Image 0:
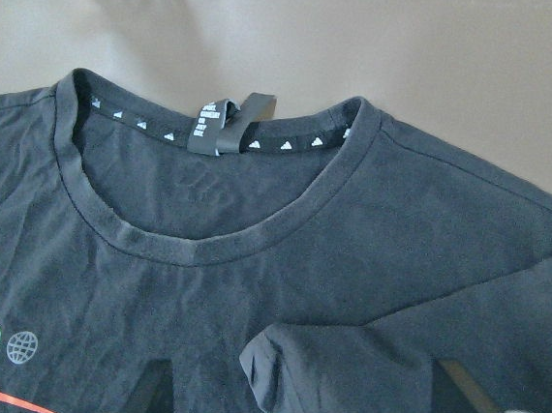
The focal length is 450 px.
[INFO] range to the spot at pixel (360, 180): 25 centimetres
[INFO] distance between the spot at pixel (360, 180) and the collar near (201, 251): 10 centimetres
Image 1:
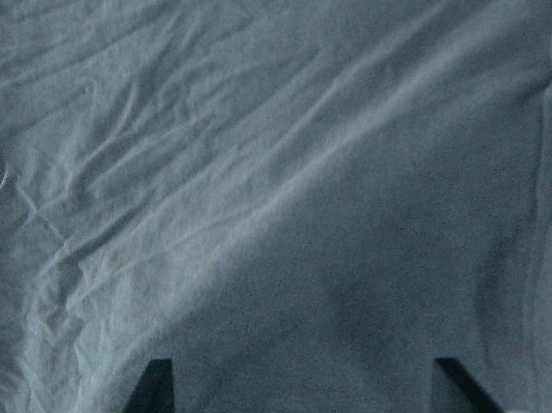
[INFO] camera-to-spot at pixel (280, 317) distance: 20 centimetres
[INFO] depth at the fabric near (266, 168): 20 centimetres
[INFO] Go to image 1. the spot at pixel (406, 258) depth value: 18 centimetres
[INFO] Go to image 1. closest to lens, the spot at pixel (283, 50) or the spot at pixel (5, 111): the spot at pixel (283, 50)
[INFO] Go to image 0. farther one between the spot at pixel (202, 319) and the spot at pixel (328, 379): the spot at pixel (202, 319)
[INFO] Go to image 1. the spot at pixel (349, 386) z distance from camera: 19 centimetres
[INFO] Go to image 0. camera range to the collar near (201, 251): 24 centimetres
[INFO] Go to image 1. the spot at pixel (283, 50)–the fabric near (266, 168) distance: 6 centimetres
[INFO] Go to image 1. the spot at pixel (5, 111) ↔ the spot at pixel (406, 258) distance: 26 centimetres
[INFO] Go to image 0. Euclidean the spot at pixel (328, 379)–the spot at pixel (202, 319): 8 centimetres
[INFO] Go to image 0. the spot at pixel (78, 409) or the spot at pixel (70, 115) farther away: the spot at pixel (70, 115)
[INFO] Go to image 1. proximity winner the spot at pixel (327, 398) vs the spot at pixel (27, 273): the spot at pixel (327, 398)
